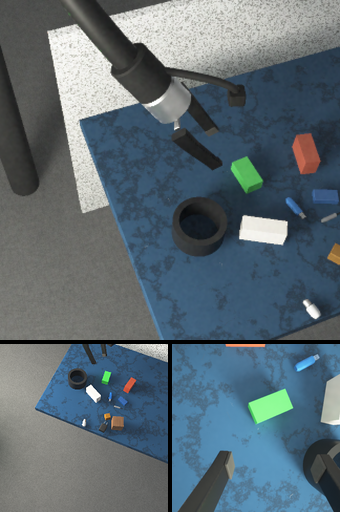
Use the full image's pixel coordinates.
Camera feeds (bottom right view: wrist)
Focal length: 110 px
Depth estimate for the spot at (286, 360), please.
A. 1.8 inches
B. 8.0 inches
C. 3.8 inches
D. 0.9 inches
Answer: B
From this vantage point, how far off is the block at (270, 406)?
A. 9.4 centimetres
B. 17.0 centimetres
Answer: B
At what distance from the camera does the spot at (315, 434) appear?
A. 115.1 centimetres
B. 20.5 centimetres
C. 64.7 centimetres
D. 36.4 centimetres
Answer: B
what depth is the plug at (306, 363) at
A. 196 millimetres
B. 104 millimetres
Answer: A
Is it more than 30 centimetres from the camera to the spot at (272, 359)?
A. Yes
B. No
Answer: B
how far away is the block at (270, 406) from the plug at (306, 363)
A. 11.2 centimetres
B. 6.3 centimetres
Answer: A
